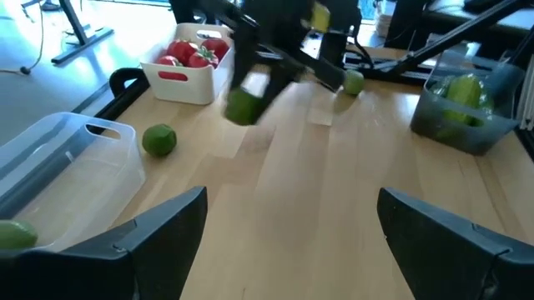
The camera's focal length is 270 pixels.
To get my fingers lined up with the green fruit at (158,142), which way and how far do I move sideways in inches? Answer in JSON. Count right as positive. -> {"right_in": -7.2}
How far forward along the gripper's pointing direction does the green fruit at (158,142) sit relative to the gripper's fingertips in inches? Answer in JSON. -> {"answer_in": 11.8}
